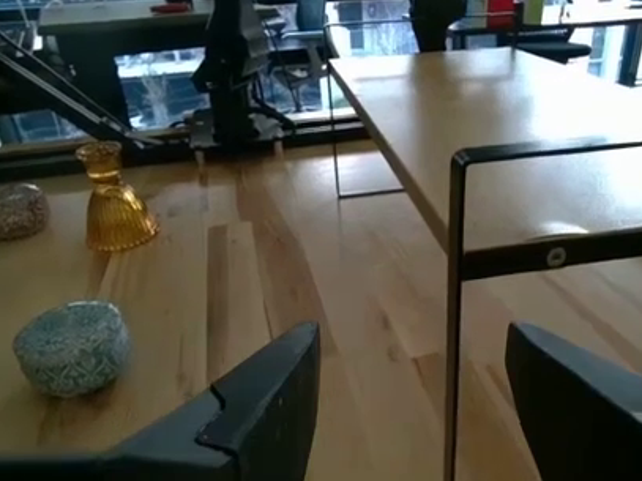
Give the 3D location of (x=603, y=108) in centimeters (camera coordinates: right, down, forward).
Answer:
(17.8, -8.4, 30.4)

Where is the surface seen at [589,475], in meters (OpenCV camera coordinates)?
(0.039, 0.035, 0.070)

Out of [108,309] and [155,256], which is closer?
[108,309]

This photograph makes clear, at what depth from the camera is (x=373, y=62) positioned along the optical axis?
490mm

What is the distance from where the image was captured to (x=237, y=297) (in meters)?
0.42

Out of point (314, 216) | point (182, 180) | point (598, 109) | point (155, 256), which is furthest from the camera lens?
point (182, 180)

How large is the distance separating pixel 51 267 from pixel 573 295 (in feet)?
1.51

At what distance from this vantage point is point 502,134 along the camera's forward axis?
27.4cm

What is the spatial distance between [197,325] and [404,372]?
16.3 cm

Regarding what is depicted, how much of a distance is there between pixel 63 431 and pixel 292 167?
1.426ft

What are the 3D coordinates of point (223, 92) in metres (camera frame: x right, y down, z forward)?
(-0.129, -0.199, 0.705)

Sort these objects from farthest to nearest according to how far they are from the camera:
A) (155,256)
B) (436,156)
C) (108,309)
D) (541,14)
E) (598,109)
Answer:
1. (541,14)
2. (155,256)
3. (108,309)
4. (598,109)
5. (436,156)

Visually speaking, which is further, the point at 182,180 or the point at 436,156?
the point at 182,180

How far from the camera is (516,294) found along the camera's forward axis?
15.39 inches

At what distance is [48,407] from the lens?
1.100 ft

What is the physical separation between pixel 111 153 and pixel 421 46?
0.34 m

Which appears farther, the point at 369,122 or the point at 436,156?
the point at 369,122

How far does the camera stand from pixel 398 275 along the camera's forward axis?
43.3 centimetres

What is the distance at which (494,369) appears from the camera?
322 millimetres

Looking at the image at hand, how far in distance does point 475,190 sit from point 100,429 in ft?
0.86

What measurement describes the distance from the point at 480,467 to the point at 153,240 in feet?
1.26

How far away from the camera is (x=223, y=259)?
481 mm

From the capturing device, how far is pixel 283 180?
2.109 ft
